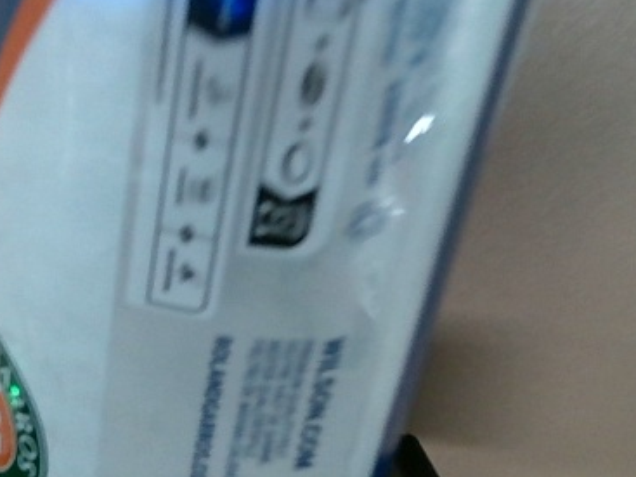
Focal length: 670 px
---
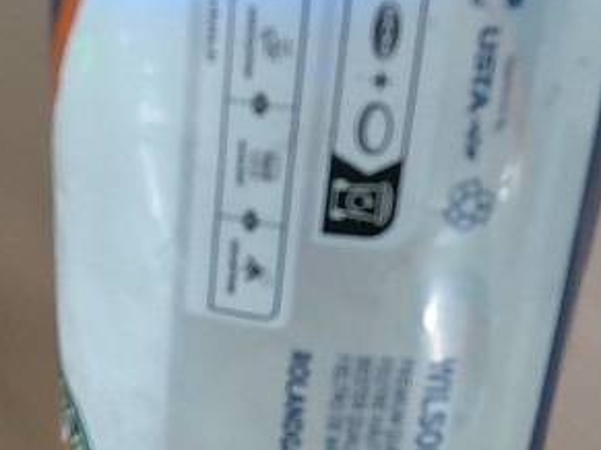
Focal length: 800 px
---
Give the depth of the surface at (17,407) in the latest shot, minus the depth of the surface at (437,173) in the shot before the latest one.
25.3cm.
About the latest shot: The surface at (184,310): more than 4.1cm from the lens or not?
Yes.
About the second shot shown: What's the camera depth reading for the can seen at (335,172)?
7.9cm.
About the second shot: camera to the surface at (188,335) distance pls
8.4cm.
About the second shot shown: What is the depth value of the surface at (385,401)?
8.4cm.
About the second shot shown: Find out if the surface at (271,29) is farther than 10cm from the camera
No.
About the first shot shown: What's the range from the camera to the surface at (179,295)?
8.3cm.
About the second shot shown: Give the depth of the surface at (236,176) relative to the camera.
8.0cm.
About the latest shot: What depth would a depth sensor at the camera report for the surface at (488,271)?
8.2cm.
